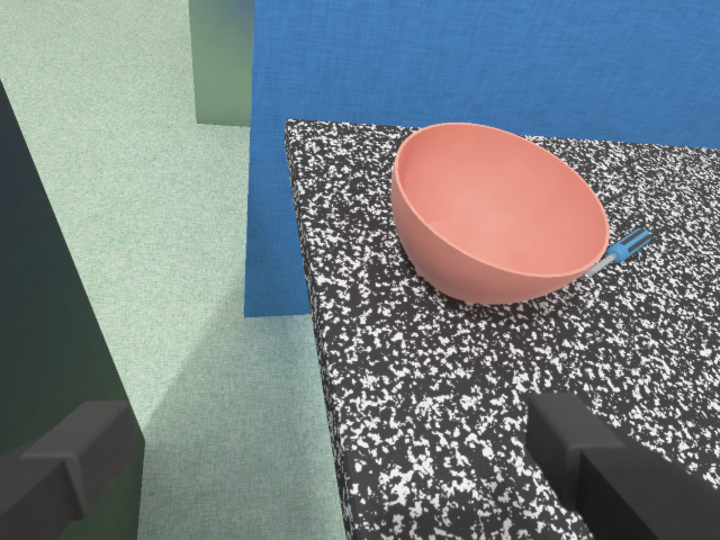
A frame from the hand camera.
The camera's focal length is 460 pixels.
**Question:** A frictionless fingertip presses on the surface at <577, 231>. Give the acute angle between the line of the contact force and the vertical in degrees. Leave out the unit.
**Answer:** 73

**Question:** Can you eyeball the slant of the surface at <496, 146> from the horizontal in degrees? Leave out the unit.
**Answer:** 80

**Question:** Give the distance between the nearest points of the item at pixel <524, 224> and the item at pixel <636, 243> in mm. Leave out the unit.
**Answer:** 48

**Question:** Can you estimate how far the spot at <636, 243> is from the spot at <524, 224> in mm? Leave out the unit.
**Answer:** 118

